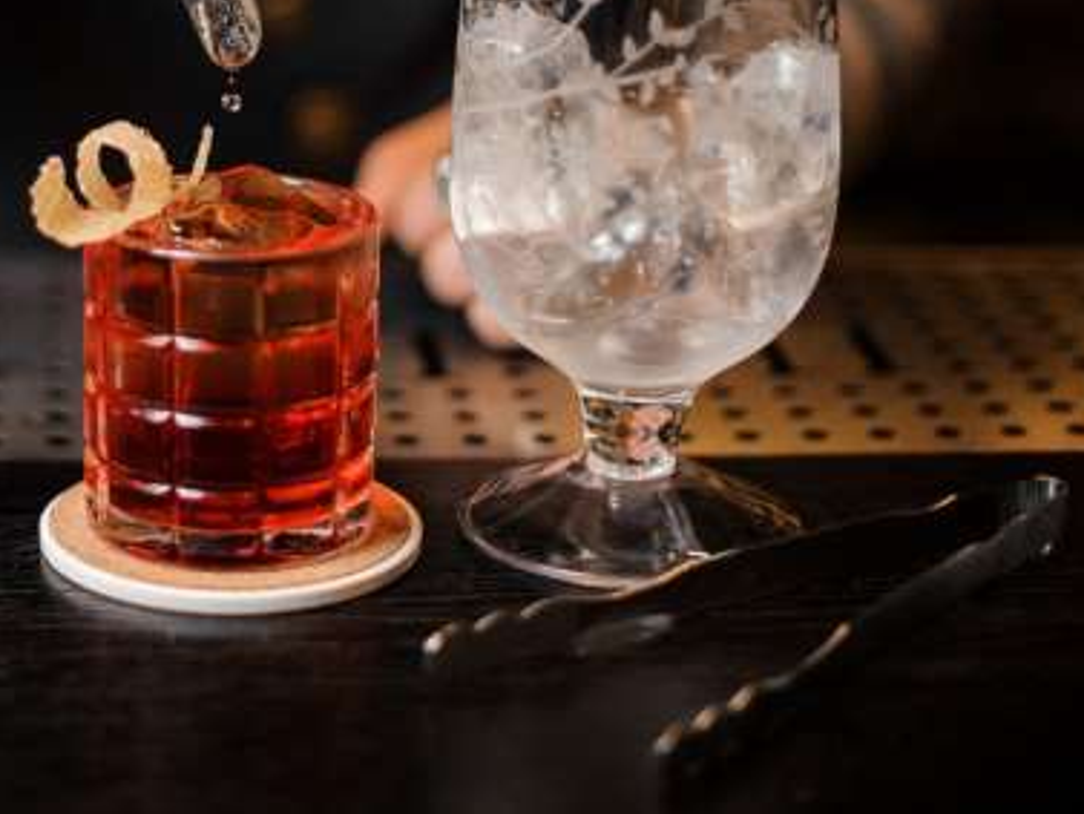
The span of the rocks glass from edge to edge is 7.6 cm.
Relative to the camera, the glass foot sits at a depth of 99.3 cm.
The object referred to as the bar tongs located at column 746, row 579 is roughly 16.6 cm long.
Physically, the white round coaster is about 9.5 cm in length.
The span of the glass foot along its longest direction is 9.0 cm.
